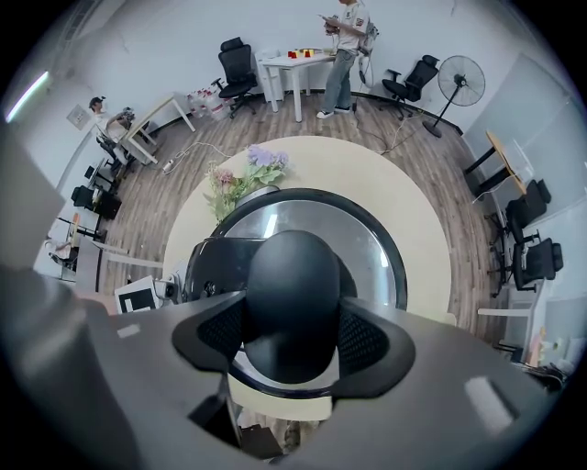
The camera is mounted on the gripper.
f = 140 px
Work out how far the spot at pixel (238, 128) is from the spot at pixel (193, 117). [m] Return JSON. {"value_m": 1.82}
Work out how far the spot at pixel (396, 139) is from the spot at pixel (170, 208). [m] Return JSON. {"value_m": 3.15}
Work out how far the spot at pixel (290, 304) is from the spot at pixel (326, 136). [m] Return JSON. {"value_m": 1.91}
